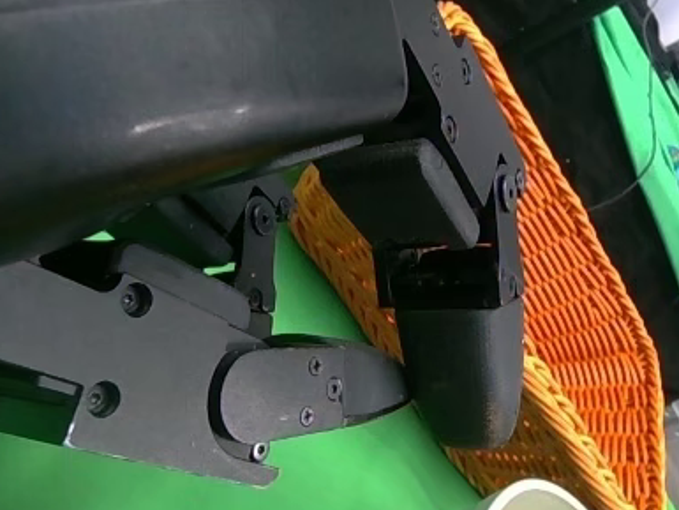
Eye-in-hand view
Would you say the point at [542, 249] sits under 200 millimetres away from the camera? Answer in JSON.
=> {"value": false}
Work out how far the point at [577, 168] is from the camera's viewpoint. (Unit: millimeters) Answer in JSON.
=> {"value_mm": 909}
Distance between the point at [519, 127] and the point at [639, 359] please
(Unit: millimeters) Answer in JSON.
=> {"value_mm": 184}
